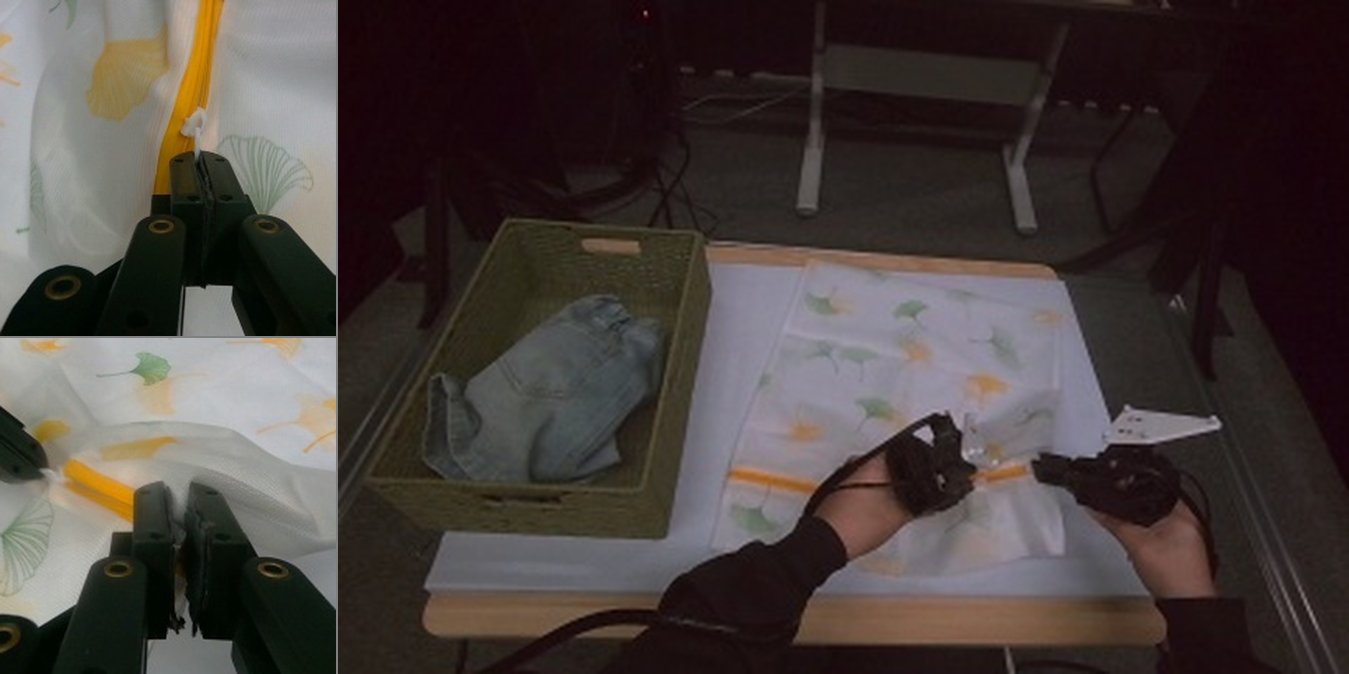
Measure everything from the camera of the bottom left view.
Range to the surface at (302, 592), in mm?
approximately 67 mm
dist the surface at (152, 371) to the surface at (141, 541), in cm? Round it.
approximately 26 cm
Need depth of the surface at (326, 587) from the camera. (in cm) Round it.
approximately 20 cm
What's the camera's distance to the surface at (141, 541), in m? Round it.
approximately 0.08 m
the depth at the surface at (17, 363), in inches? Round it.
approximately 13 in
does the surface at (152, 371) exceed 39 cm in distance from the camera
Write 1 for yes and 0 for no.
0
